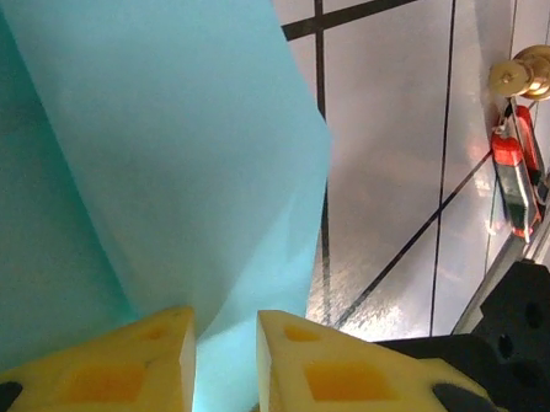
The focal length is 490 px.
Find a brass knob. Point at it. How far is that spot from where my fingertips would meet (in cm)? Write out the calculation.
Where the fingertips would meet: at (224, 332), depth ≈ 9.4 cm
Brass knob: at (537, 73), depth ≈ 25.2 cm
Ahead = object depth − fingertip depth = 25.2 − 9.4 = 15.8 cm
Right of the fingertips ≈ 16.6 cm
Down from the fingertips ≈ -7.7 cm
Distance = √(ahead² + right² + down²) = √(15.8² + 16.6² + (-7.7)²) = 24.2 cm
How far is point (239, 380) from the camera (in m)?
0.112
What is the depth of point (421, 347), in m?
0.123
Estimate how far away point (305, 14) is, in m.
0.118
